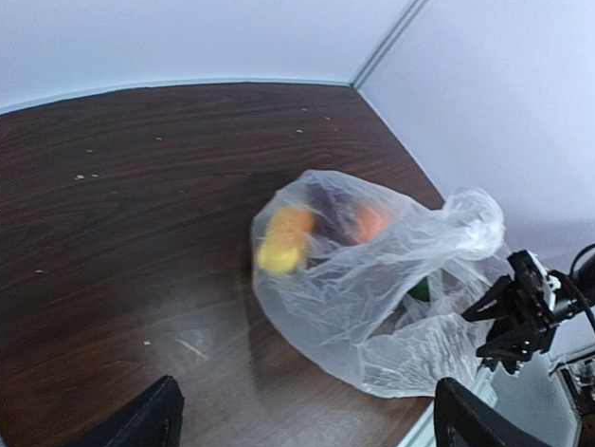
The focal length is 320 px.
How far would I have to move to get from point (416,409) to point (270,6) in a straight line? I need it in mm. It comes to 747 millimeters.
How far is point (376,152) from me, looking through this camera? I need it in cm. About 72.0 centimeters from the camera.
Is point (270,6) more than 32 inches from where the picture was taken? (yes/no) no
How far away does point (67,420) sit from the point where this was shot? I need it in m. I'd estimate 0.214 meters.
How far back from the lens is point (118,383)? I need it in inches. It's 10.3 inches away.
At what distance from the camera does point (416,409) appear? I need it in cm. Close to 39.6 centimeters.
